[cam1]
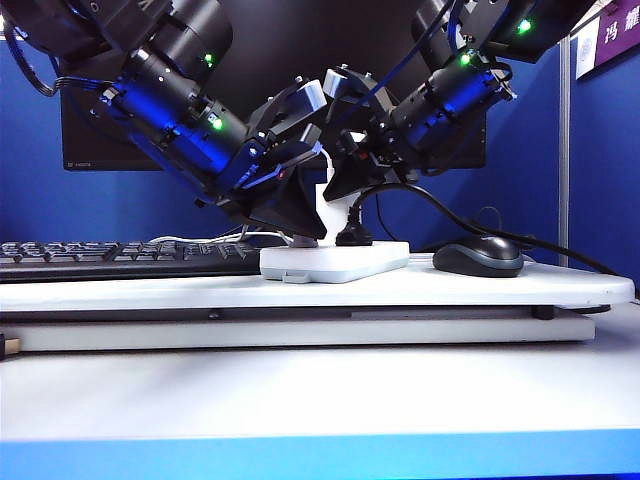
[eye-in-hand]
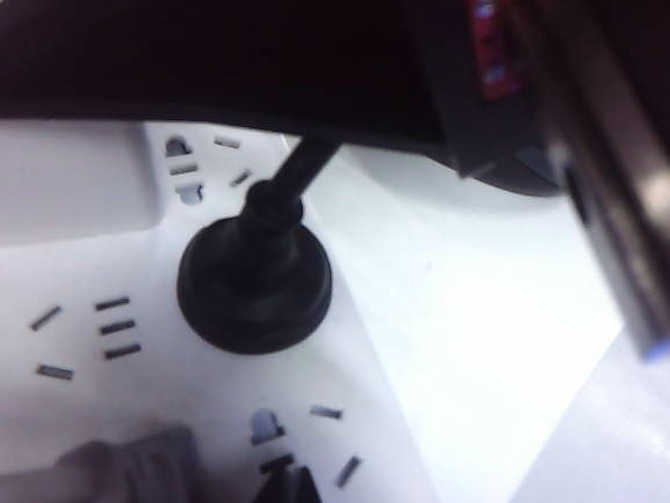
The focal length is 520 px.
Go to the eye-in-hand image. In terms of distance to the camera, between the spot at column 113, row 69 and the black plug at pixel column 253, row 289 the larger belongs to the black plug at pixel column 253, row 289.
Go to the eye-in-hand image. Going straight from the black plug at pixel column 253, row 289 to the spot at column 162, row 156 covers 58 mm.
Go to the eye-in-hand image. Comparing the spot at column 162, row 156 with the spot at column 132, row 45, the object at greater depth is the spot at column 162, row 156.
